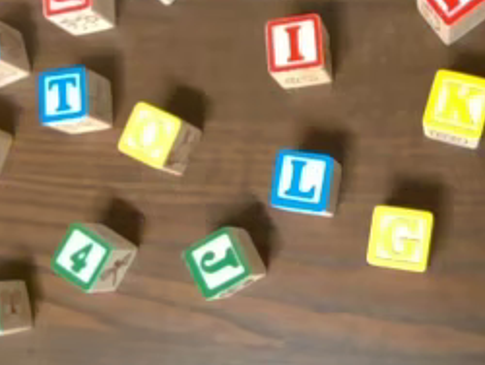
What gripper opening do I need for the wooden cube at (94, 255) in cm? Leave out the unit.
Answer: 3.8
What gripper opening do I need for the yellow block at (400, 235) in cm? Leave out the unit.
Answer: 2.9
The yellow block at (400, 235) — depth in cm? Leave out the unit.
Answer: 31.7
